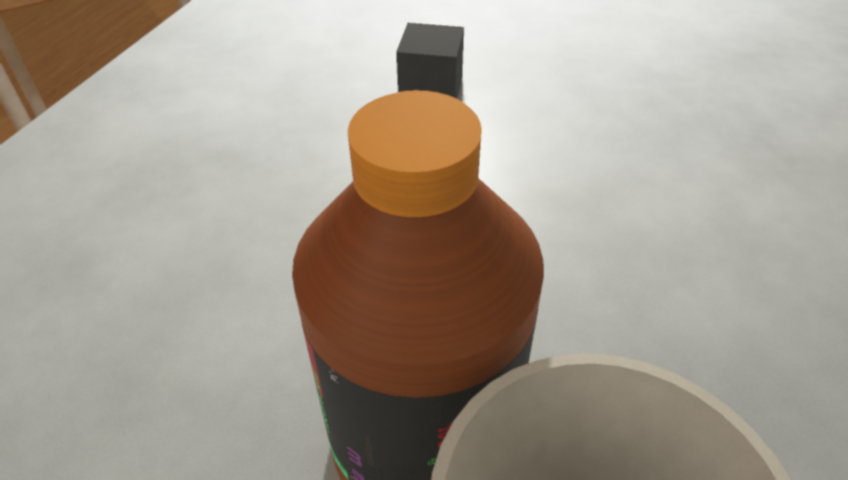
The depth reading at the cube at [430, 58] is 37.7 cm.
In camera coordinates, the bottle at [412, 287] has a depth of 15.4 cm.
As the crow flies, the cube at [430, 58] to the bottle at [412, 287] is 25.0 cm.
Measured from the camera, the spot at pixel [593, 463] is 19.2 cm away.
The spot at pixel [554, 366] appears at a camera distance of 16.7 cm.
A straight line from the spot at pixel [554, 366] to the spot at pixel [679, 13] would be 39.4 cm long.
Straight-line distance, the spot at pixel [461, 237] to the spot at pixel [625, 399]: 6.2 cm.
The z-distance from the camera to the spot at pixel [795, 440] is 24.9 cm.
